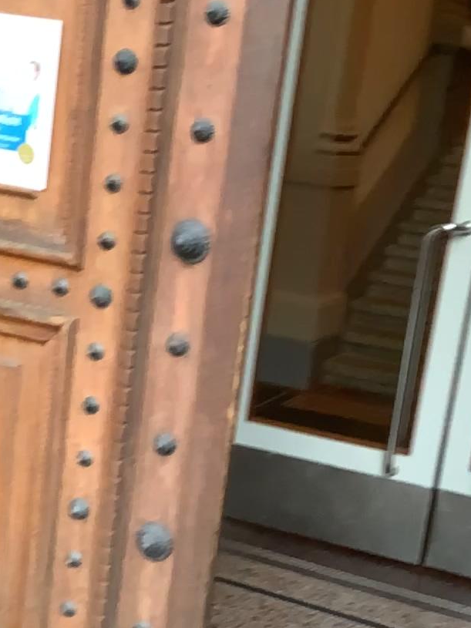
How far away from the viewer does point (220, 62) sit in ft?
6.90

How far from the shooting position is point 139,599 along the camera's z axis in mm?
2294

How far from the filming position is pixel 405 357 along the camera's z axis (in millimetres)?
4517

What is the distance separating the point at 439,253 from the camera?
14.4 ft

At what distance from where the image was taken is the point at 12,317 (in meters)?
2.35

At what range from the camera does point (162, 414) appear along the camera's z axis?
7.37 ft

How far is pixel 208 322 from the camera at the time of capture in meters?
2.17

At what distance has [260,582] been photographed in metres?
4.20
